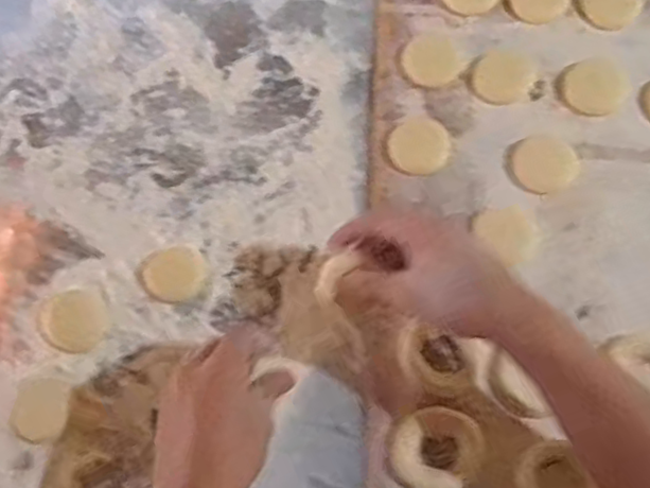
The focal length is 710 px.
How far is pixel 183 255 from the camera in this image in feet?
1.947

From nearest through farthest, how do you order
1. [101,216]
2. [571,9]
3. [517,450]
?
[517,450] → [101,216] → [571,9]

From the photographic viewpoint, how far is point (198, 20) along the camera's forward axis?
0.670 m

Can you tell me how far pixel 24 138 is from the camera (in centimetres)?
63.1

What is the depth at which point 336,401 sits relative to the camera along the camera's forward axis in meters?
0.552

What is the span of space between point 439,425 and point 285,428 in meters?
0.117

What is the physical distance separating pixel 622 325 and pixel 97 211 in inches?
17.43

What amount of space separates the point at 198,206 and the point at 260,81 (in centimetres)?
13.5

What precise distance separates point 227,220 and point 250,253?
0.037 metres

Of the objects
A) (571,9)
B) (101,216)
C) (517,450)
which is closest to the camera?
(517,450)

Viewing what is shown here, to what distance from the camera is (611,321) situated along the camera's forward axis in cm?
56.6

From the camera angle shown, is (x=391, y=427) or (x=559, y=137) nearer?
(x=391, y=427)

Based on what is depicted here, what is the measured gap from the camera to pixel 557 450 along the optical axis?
52.4 centimetres

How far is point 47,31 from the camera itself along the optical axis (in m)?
0.667

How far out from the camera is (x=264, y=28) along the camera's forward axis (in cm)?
66.9

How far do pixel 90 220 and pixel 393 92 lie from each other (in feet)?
0.952

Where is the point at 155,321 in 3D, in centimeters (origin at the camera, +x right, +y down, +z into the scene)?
(-14.1, 6.4, 57.6)

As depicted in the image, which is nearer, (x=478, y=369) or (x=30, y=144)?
(x=478, y=369)

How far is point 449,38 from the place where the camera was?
660 mm

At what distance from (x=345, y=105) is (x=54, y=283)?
29.7 centimetres

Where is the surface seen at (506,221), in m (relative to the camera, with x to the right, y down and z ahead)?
(0.148, -0.018, 0.587)

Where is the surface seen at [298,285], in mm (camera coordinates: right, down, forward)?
(-23, 35, 590)

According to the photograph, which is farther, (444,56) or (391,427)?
(444,56)
